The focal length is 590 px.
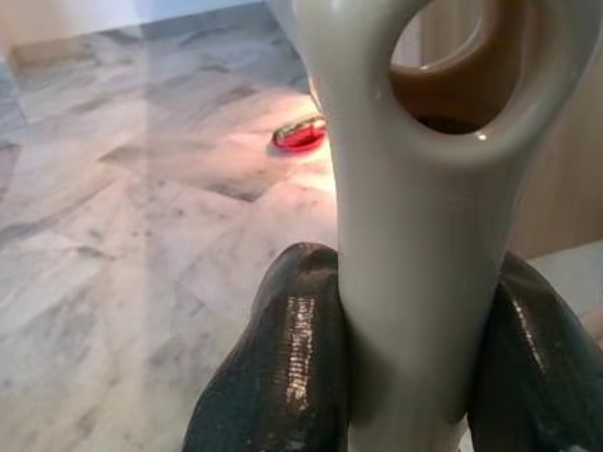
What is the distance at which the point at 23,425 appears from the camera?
104.9 cm

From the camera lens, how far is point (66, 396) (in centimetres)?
108.4

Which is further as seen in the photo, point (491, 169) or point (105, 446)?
point (105, 446)

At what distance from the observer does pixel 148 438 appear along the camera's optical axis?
98.4cm

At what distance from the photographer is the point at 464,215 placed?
61 millimetres

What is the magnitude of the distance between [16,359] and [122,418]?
0.297 m

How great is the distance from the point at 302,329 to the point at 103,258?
1399mm

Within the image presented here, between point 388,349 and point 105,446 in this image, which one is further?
point 105,446

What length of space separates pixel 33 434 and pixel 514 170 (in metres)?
1.138

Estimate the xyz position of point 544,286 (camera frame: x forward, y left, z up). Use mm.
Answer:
(79, -34, -9)

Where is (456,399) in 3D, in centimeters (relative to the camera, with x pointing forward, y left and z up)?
(8.0, -2.2, -2.4)

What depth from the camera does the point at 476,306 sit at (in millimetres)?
70

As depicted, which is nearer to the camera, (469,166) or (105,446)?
(469,166)

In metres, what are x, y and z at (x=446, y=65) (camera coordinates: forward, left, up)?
(0.067, -0.017, 0.019)

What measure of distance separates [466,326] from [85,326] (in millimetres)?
1250

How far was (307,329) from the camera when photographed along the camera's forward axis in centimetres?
6.9

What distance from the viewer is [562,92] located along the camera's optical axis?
6.0cm

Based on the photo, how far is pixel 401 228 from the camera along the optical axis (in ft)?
0.204

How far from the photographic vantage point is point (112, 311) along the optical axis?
1.243 meters
